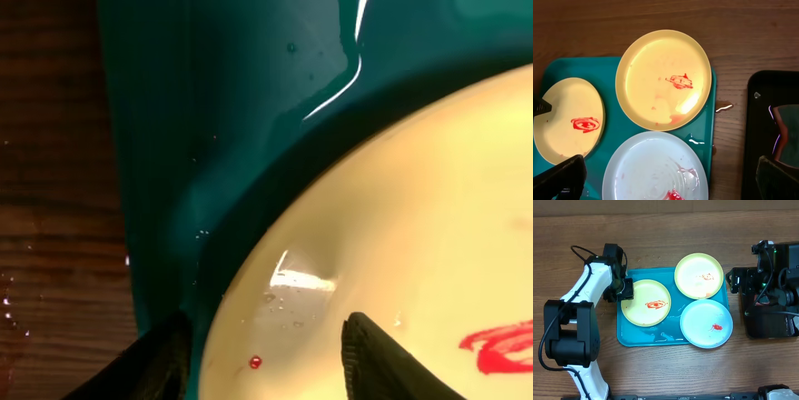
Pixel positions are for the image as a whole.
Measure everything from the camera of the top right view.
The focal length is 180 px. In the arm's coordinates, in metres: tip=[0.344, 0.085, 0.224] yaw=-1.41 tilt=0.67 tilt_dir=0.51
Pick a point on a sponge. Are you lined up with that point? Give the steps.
Sponge: at (794, 136)
Spot straight below the gripper: (705, 144)
Gap right in the image ~ 0.137 m
Gap up in the image ~ 0.014 m
Image right, in the arm's axes = (cos(yaw), sin(yaw)) = (cos(-1.41), sin(-1.41)) = (0.160, -0.987)
Image up, in the arm's axes = (-sin(yaw), cos(yaw)) = (0.987, 0.160)
Move = gap right * image right + gap up * image up = 0.137 * (0.160, -0.987) + 0.014 * (0.987, 0.160) = (0.036, -0.133) m
Goal = tip + move = (0.344, 0.085) + (0.036, -0.133) = (0.380, -0.048) m
Distance to move = sqrt(0.036**2 + (-0.133)**2) = 0.138 m
Lined up (within 0.02 m)? 0.138 >= 0.02, so no
